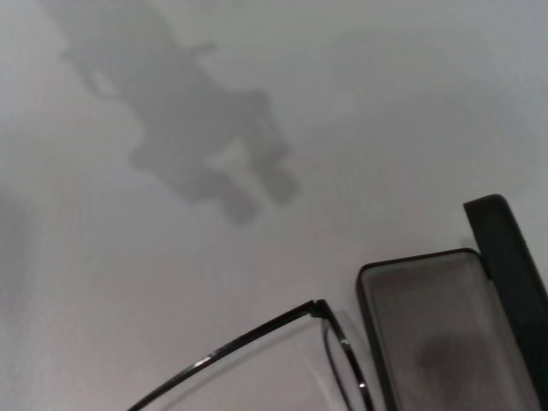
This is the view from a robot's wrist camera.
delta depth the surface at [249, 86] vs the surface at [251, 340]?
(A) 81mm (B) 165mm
A
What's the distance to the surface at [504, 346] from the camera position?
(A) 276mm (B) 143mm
A
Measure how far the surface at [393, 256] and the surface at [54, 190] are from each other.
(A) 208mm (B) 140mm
A
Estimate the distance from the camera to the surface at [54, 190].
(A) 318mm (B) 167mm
A
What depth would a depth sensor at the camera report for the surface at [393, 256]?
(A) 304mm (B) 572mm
A
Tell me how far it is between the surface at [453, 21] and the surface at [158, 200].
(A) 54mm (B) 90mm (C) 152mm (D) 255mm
D
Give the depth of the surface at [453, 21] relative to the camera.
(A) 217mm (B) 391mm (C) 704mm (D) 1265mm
B
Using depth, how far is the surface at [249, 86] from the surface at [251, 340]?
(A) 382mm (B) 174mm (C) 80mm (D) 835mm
B
